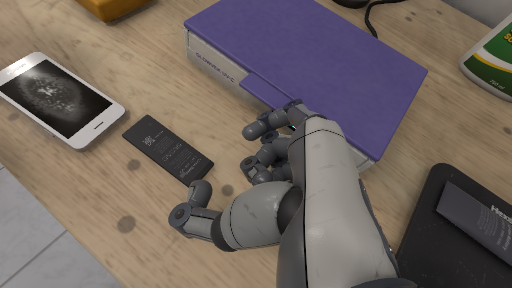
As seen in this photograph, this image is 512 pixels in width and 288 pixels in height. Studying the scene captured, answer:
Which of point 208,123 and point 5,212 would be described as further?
point 5,212

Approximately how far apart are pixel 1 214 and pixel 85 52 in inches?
43.59

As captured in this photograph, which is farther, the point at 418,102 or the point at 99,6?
the point at 418,102

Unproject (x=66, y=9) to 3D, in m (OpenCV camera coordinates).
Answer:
(-0.230, -0.163, 0.306)

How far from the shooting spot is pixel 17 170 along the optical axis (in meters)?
0.212

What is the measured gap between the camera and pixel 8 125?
0.229m

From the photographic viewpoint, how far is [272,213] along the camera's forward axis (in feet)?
0.356

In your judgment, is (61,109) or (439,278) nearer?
(439,278)

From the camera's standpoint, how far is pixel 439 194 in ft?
0.820

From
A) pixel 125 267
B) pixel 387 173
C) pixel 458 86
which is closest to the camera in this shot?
pixel 125 267

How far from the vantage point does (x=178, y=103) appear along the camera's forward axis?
10.63 inches

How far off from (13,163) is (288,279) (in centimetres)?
25.2

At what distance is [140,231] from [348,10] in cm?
42.7

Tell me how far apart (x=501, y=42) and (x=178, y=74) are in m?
0.409

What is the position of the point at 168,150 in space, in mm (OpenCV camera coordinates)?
(-83, 6, 239)

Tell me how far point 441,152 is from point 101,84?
0.390 m

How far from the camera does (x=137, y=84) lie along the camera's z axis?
0.273 m

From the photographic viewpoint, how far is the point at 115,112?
9.61 inches

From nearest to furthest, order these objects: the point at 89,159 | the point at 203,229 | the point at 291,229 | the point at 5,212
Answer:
the point at 291,229 → the point at 203,229 → the point at 89,159 → the point at 5,212

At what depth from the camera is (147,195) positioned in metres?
0.220

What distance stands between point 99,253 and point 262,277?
129 mm

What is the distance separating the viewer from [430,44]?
40.1cm

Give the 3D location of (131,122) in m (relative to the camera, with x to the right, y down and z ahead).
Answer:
(-0.124, -0.021, 0.250)
